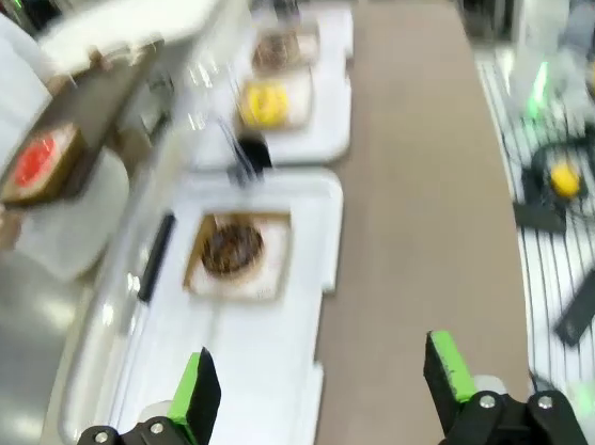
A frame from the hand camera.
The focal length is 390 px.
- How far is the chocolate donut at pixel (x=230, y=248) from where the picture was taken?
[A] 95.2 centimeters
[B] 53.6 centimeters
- B
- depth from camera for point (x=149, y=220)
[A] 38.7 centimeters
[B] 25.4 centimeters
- A
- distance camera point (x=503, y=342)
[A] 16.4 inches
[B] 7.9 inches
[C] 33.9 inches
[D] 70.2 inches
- A
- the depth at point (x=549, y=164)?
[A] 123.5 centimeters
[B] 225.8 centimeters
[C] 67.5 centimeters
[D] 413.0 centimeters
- C
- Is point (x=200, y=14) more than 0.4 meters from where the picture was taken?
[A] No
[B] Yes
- B
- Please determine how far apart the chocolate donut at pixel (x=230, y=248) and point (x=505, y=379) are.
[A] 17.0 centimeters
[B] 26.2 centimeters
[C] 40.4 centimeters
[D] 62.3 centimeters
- C
